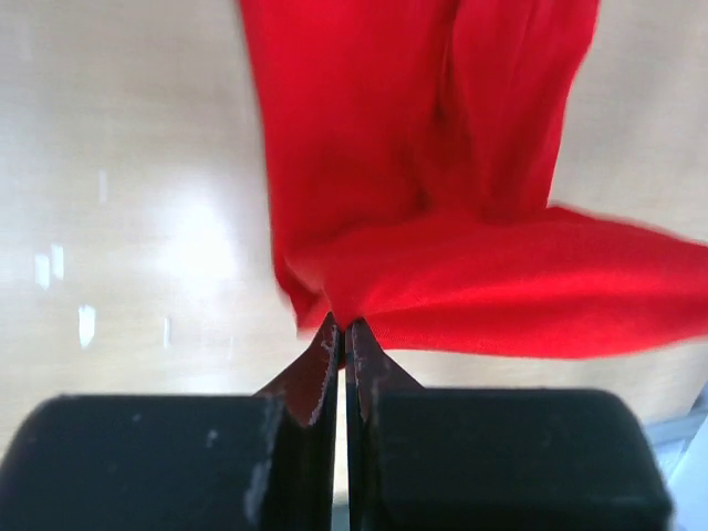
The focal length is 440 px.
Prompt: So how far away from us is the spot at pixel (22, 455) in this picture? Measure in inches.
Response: The spot at pixel (22, 455) sits 1.2 inches from the camera.

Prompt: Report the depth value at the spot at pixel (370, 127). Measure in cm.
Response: From where the picture was taken, the spot at pixel (370, 127) is about 26.9 centimetres away.

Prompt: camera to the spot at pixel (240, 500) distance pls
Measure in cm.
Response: The depth of the spot at pixel (240, 500) is 2.9 centimetres.

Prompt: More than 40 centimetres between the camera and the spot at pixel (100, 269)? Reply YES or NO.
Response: NO

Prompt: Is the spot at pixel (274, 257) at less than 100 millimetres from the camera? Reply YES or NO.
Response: NO

